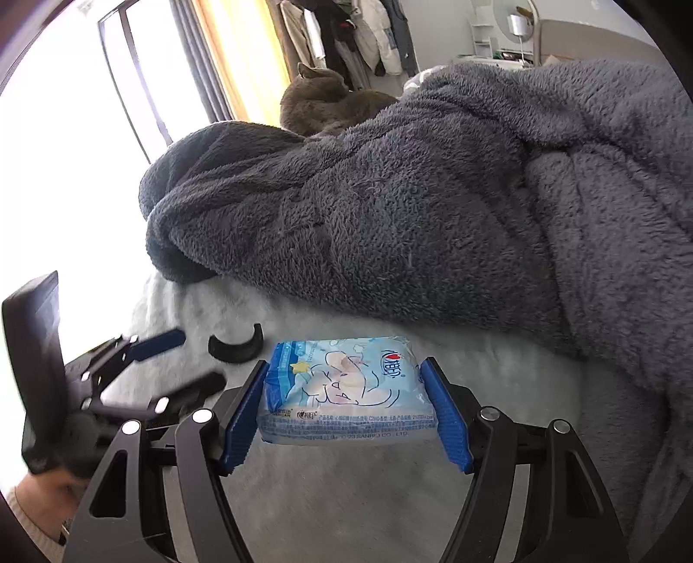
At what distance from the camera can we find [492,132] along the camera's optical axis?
179 millimetres

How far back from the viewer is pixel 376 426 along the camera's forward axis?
0.282 feet

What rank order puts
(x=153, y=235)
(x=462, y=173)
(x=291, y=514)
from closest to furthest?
1. (x=291, y=514)
2. (x=462, y=173)
3. (x=153, y=235)

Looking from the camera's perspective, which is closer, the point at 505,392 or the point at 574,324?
the point at 574,324

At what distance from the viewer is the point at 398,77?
1435mm

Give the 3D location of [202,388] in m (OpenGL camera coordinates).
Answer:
(-0.088, -0.059, -0.138)

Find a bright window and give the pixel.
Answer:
[107,129]

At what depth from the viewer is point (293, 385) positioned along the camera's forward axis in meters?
0.102

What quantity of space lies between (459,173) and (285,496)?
25.4cm

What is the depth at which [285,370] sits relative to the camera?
0.360ft

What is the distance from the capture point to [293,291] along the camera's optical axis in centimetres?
21.8

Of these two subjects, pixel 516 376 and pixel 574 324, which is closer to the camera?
pixel 574 324

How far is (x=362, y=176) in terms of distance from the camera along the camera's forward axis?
0.211 m

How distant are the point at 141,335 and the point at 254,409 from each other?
276 millimetres

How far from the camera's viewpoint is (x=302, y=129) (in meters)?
0.433

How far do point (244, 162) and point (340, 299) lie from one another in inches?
8.64

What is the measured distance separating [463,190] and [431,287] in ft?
0.254

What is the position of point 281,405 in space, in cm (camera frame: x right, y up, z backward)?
(-2.5, -4.3, -9.3)
